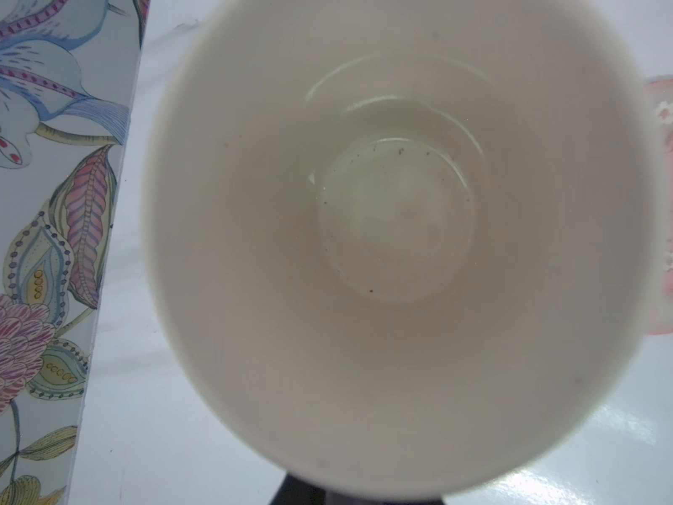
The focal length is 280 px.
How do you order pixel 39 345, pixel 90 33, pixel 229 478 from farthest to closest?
pixel 39 345, pixel 90 33, pixel 229 478

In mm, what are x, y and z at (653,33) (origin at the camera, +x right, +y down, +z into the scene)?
(158, -102, 127)

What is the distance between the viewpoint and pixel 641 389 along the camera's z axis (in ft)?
0.452

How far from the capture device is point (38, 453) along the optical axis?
0.265 meters

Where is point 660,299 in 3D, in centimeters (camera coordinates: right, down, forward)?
(16.6, 2.2, 13.3)

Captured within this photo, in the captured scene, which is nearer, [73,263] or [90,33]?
[90,33]

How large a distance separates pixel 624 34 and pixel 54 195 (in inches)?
14.76

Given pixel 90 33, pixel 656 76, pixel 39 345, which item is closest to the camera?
pixel 656 76

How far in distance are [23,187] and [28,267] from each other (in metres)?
0.055

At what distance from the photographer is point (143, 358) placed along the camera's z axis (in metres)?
0.209

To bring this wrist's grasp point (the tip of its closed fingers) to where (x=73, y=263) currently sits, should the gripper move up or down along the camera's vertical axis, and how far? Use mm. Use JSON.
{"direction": "up", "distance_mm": 40}

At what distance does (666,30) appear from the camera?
12.6 cm

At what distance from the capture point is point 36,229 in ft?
0.735

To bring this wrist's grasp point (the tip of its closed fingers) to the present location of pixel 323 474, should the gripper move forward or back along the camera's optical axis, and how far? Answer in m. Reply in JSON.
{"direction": "back", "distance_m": 0.044}

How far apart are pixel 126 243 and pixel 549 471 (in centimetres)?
29.4

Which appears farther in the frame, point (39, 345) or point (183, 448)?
point (39, 345)

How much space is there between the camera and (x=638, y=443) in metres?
0.140

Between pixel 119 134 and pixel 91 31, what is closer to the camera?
pixel 91 31

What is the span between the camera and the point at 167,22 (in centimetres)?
19.0

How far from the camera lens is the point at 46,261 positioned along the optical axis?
23.4 cm

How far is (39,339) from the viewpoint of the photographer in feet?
0.800

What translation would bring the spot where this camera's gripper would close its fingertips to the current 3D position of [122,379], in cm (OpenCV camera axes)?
(-15.8, 3.6, 11.9)

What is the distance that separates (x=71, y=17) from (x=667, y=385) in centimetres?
42.2

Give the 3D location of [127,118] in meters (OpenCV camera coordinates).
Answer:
(-0.181, -0.110, 0.259)

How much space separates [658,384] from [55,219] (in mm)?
403

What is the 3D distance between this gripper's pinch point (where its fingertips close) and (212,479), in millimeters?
169

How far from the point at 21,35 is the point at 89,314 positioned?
201 millimetres
